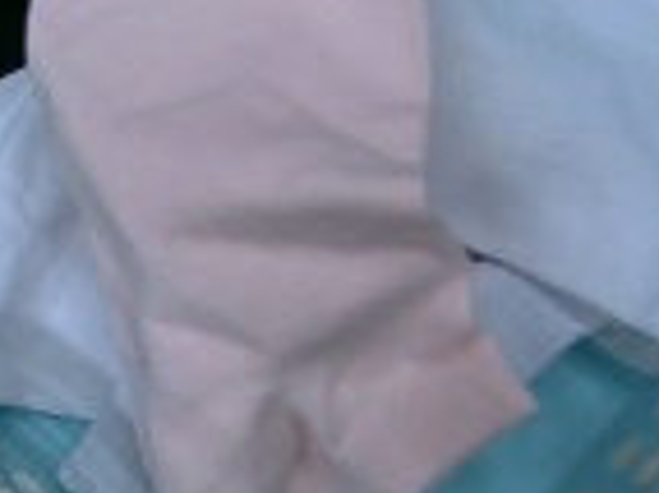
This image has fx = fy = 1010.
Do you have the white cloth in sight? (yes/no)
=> Yes
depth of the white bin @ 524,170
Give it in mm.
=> No white bin in view
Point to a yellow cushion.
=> Not in view
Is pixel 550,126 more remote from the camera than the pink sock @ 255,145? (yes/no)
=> Yes
